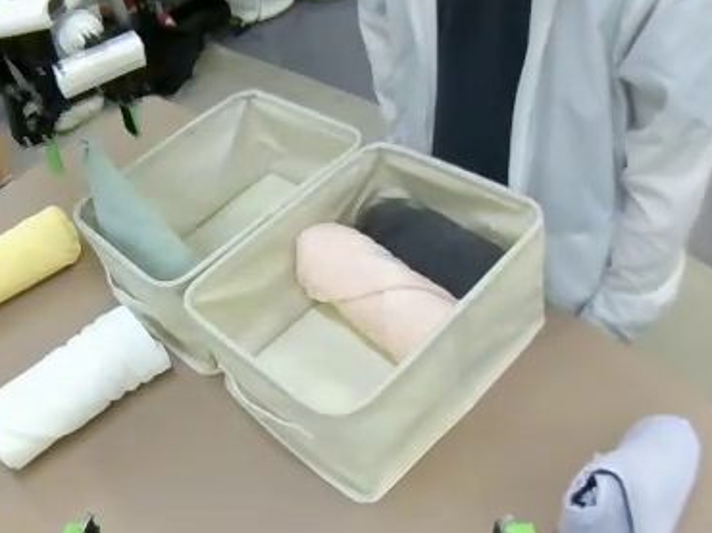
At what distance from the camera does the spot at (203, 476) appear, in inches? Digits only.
25.3
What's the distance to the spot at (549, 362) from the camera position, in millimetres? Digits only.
678
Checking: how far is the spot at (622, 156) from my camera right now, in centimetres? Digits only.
63.2
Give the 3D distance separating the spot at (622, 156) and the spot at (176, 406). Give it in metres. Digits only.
0.514
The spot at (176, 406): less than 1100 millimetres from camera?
Yes.
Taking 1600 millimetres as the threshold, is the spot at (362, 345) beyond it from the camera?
No.
